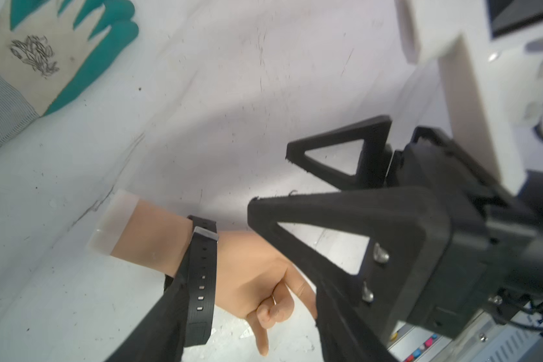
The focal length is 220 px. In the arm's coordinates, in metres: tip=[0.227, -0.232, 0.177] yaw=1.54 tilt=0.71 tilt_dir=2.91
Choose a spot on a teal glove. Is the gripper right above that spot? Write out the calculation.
Teal glove: pixel (62, 37)
Where the gripper would land: (234, 256)
Gap right in the image ≈ -0.191 m
Gap up in the image ≈ 0.213 m
Image right, in the arm's axes = (cos(yaw), sin(yaw)) = (cos(1.54), sin(1.54)) = (0.031, 1.000)
Image up, in the arm's axes = (-sin(yaw), cos(yaw)) = (-1.000, 0.031)
Move = gap right × image right + gap up × image up = -0.191 × (0.031, 1.000) + 0.213 × (-1.000, 0.031) = (-0.219, -0.184) m
New position = tip + move = (0.227, -0.232) + (-0.219, -0.184) = (0.008, -0.416) m
Length of the move = √((-0.219)² + (-0.184)²) = 0.286 m
Lined up (within 0.02 m)? 0.286 ≥ 0.02, so no
